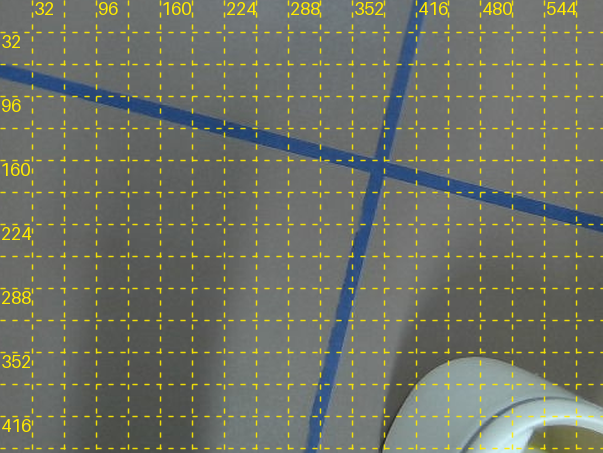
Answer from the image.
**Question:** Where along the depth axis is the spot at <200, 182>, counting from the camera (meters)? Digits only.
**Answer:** 0.388

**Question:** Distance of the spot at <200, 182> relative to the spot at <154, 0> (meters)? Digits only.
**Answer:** 0.129

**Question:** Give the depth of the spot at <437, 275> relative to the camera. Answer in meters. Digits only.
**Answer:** 0.394

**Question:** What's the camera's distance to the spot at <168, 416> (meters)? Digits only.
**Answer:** 0.387

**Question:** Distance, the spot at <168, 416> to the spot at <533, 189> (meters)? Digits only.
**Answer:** 0.294

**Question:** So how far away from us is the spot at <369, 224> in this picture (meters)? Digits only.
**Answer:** 0.393

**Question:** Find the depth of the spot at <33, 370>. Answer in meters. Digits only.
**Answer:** 0.384

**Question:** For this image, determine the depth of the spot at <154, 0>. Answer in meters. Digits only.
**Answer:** 0.388

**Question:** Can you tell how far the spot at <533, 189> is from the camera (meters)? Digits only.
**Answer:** 0.397

